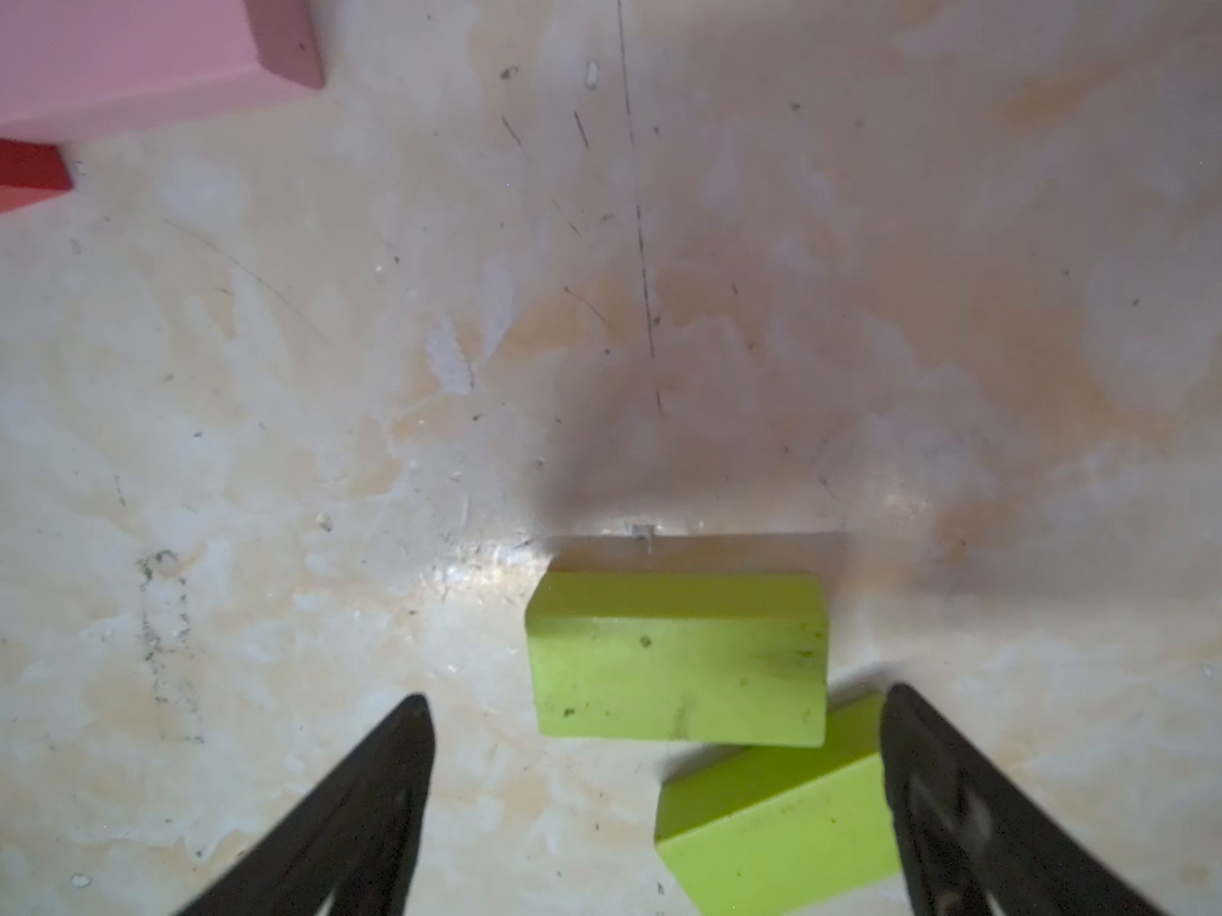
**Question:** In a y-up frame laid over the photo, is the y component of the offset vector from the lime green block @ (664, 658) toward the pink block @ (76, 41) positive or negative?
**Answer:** positive

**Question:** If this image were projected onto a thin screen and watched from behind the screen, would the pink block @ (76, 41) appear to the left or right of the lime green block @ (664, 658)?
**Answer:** right

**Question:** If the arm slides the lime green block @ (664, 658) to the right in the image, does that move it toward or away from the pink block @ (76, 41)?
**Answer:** away from

